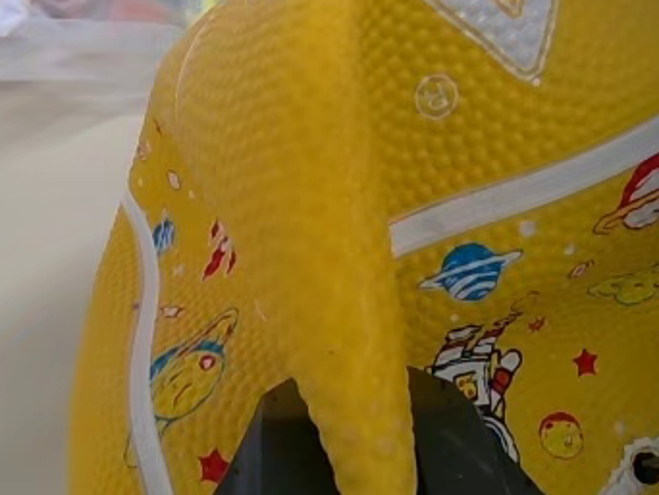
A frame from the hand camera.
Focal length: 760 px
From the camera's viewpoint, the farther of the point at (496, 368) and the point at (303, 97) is the point at (496, 368).
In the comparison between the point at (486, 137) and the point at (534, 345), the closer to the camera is the point at (486, 137).
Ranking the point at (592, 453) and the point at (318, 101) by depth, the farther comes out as the point at (592, 453).
